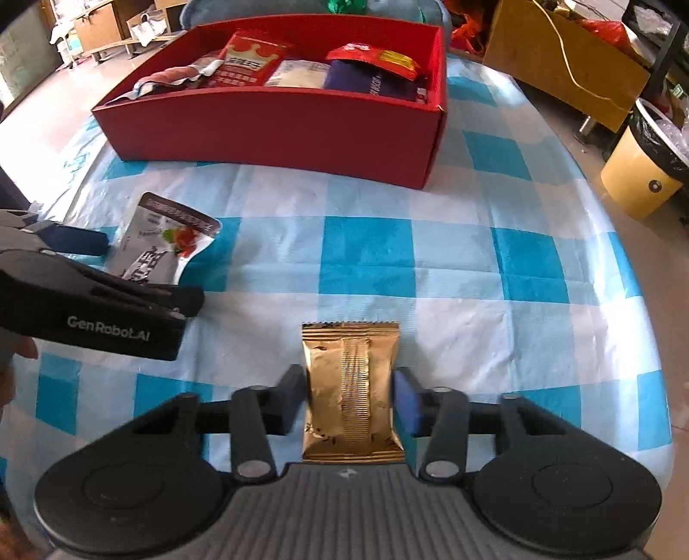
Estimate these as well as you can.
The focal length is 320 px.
<question>Which object has the greater depth, the spot at (243,549) or the spot at (512,144)?
[A] the spot at (243,549) [B] the spot at (512,144)</question>
<answer>[B]</answer>
<question>Which of the spot at (429,405) and the spot at (593,333) is at the greater distance from the camera?
[A] the spot at (593,333) [B] the spot at (429,405)</question>
<answer>[A]</answer>
<question>What's the 3D distance the spot at (512,144) to the spot at (429,405)?
[A] 92.4 cm [B] 48.4 cm [C] 25.4 cm</question>
<answer>[C]</answer>
<question>How far away does the spot at (573,278) sit from the point where this was shot?
[A] 31.7 cm [B] 18.6 cm</question>
<answer>[B]</answer>
<question>Looking at this photo, what's the depth of the spot at (434,290)?
[A] 30.3 cm [B] 18.0 cm</question>
<answer>[B]</answer>
<question>If I'm looking through this camera, how far away is the spot at (280,530)?
[A] 4.1 cm [B] 11.8 cm [C] 8.3 cm [D] 5.8 cm</question>
<answer>[A]</answer>
